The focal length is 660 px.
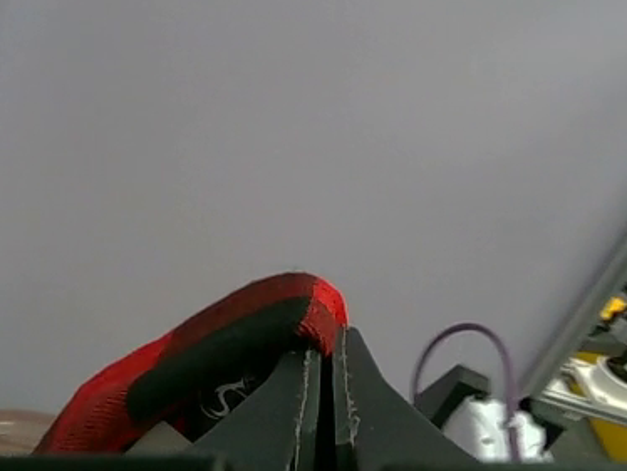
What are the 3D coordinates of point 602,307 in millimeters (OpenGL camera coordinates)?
(374, -93, -827)

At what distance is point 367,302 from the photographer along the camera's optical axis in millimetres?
833

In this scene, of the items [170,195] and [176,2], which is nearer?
[176,2]

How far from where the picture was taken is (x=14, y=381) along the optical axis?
868 millimetres

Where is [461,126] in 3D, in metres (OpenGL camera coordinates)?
(0.165, 0.121, -0.722)

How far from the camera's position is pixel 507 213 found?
0.781 meters

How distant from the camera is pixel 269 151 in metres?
0.724

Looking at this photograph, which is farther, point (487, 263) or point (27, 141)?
point (487, 263)

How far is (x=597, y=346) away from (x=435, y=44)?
68.9cm

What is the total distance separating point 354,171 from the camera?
741mm

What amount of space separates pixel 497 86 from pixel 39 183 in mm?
513

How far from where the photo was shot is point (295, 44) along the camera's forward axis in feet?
2.189

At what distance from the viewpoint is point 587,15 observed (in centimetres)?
66.8

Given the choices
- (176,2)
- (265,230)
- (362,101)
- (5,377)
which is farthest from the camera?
(5,377)

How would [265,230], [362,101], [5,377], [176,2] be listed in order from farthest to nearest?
[5,377] > [265,230] > [362,101] > [176,2]

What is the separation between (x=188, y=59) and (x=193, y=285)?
277 millimetres

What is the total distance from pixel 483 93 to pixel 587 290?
0.313 m

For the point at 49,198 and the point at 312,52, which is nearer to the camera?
the point at 312,52

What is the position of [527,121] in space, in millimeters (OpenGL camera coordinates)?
(239, 128, -723)

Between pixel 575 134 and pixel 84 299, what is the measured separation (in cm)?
61.6

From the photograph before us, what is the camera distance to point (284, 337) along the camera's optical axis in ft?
0.421

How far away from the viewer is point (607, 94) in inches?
28.09

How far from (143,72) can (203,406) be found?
0.602m
